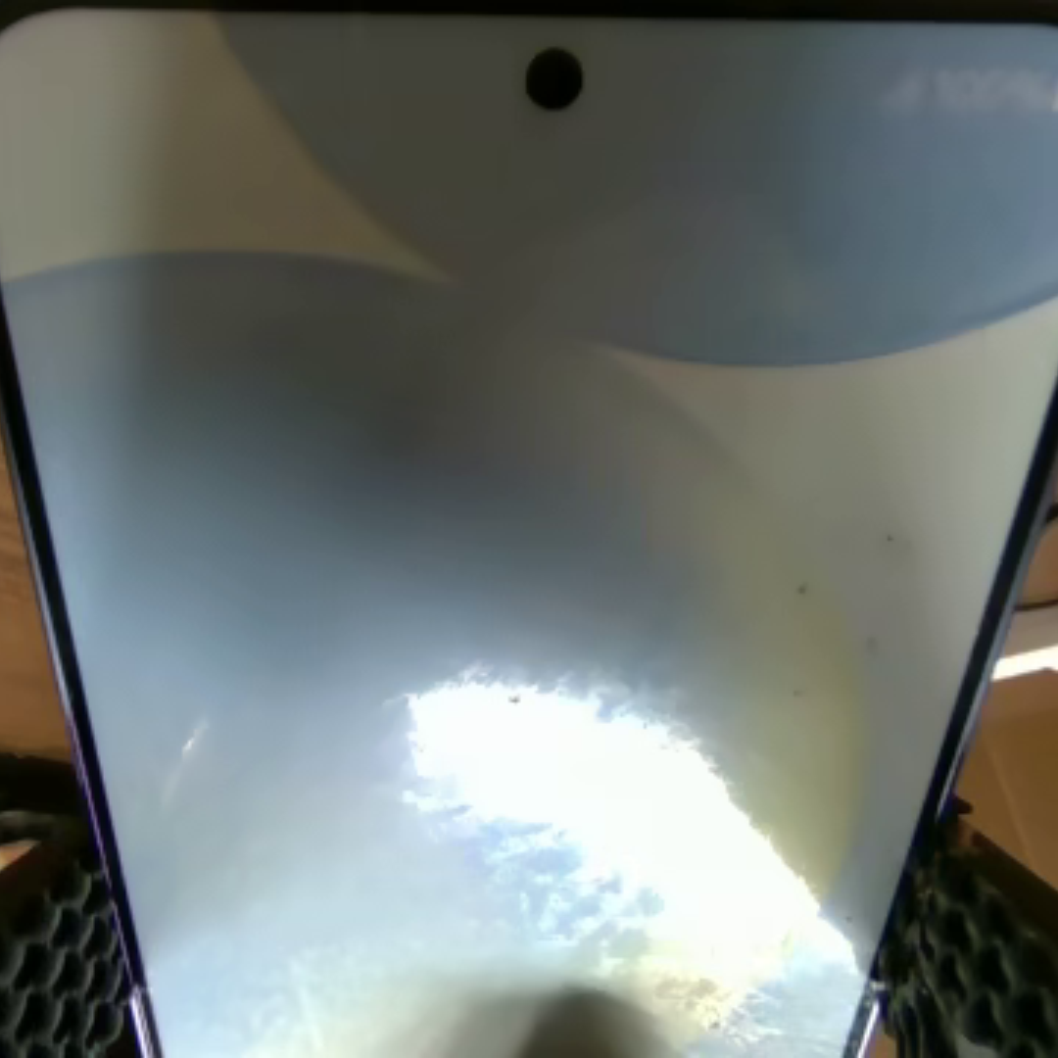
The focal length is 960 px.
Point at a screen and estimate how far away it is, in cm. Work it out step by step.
Pixel: (551, 530)
Endpoints: (27, 529), (1038, 529)
Apparent span = 1038 − 27 = 1011 px
True span ≈ 8.1 cm
Depth = focal length × true span ÷ apparent span = 960 × 8.1 ÷ 1011 = 7.7 cm
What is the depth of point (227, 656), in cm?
8.2
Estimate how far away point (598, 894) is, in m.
0.094
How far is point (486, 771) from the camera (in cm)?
8.8
